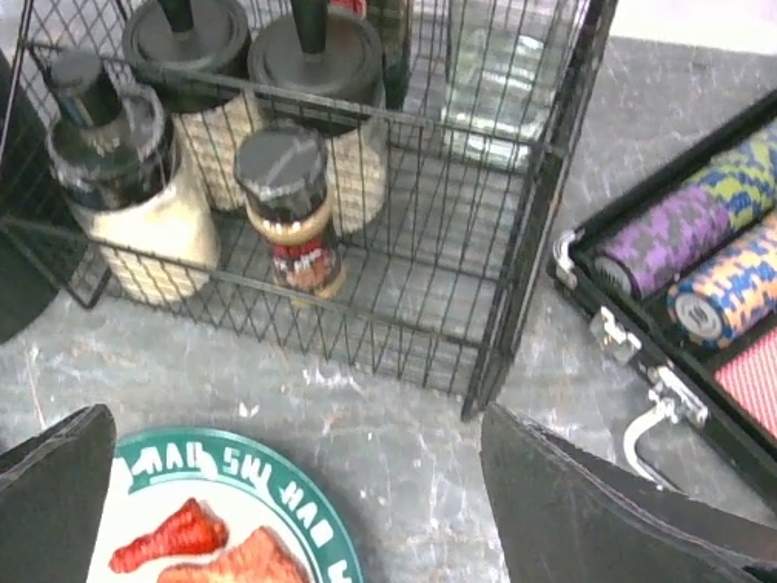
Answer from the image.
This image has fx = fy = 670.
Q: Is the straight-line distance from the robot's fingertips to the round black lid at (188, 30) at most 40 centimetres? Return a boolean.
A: True
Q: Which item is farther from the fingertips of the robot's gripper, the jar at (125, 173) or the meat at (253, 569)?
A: The meat.
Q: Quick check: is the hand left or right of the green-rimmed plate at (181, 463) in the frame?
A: Right.
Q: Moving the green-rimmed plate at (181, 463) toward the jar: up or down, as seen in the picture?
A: Up.
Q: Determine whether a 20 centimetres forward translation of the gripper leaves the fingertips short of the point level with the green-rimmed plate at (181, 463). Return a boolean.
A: False
